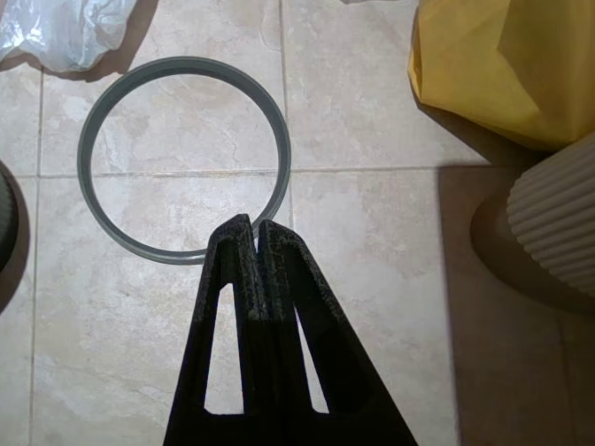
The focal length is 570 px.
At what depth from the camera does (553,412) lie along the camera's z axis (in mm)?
675

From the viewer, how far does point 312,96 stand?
0.722 metres

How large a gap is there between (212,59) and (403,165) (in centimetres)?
26.8

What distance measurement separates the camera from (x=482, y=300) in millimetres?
691

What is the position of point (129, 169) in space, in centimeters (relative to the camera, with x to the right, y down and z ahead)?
(-20.4, -6.5, 67.6)

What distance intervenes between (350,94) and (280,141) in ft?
0.345

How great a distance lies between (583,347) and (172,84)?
57.5 centimetres

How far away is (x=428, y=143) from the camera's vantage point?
72.5 centimetres

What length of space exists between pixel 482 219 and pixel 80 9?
501 millimetres

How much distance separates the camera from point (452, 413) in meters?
0.663

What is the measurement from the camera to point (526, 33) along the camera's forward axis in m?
0.574

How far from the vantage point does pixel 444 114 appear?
732 millimetres

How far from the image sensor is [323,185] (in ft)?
2.302

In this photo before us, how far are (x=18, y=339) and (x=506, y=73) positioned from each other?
1.956 feet

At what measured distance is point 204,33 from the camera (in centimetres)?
72.4

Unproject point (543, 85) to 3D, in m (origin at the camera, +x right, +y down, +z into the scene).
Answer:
(0.225, -0.127, 0.578)

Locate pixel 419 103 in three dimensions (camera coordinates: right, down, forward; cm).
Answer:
(14.4, -14.5, 73.5)

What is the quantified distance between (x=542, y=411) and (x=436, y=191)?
0.276 metres
